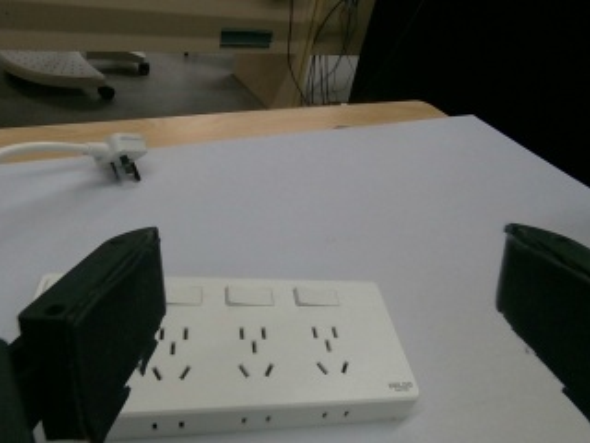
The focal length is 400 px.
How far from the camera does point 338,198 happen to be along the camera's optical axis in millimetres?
398

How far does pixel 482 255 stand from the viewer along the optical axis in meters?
0.378

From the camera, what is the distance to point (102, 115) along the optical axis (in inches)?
63.24

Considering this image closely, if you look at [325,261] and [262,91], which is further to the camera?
[262,91]

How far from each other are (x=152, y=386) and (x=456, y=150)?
0.493 metres

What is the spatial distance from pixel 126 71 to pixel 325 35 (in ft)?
3.325

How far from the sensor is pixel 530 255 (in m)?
0.086

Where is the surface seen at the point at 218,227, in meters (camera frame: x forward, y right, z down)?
(0.328, -0.063, 0.005)

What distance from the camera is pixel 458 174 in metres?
0.494

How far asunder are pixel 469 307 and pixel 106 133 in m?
0.396

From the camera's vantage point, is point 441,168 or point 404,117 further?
point 404,117

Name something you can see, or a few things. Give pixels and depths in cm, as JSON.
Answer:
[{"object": "plug", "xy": [120, 152], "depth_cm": 32.5}, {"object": "strip", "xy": [257, 355], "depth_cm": 22.1}]

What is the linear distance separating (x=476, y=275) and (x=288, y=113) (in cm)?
34.1

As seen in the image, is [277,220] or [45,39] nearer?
[277,220]

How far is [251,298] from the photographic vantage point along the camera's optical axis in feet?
0.814

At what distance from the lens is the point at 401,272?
13.24 inches

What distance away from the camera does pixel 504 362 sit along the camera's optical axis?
0.939 ft

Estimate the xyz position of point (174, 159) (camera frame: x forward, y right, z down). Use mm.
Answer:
(387, -118, -60)
